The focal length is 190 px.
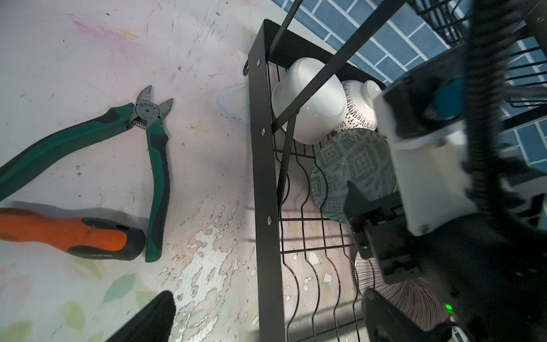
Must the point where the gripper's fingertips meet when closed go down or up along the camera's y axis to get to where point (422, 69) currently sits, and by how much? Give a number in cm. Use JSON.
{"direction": "up", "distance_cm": 10.9}

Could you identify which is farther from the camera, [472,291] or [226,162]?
[226,162]

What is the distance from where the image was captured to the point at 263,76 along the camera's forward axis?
23.6cm

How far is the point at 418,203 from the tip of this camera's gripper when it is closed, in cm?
11.1

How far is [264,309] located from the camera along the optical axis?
0.188 metres

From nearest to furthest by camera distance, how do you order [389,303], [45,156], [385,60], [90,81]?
[389,303], [45,156], [90,81], [385,60]

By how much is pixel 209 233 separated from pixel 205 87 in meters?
0.188

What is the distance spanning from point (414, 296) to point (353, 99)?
0.937 ft

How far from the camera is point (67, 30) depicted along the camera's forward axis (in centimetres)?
20.8

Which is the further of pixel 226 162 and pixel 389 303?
pixel 226 162

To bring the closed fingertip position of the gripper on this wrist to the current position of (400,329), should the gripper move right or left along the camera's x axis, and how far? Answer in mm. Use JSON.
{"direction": "right", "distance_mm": 47}

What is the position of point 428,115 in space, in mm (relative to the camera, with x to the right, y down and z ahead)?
(89, -37, 105)

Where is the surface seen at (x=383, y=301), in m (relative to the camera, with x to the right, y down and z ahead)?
(0.048, 0.044, 0.079)

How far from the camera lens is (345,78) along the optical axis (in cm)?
35.2

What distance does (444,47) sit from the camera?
1.506ft

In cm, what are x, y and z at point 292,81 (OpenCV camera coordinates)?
(3.3, -12.6, 24.6)

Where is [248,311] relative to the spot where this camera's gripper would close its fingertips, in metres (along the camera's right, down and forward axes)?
(-0.019, 0.082, 0.126)

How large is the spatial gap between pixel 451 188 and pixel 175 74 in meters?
0.303

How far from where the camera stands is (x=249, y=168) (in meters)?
0.267

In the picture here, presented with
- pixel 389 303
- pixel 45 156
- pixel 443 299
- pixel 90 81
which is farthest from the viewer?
pixel 90 81

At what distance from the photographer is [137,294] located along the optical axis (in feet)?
0.587

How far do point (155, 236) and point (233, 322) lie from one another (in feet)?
0.395

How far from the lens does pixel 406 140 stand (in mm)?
111

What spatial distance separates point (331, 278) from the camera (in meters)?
0.283

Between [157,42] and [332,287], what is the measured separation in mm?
397

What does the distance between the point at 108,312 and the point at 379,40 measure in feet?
2.203
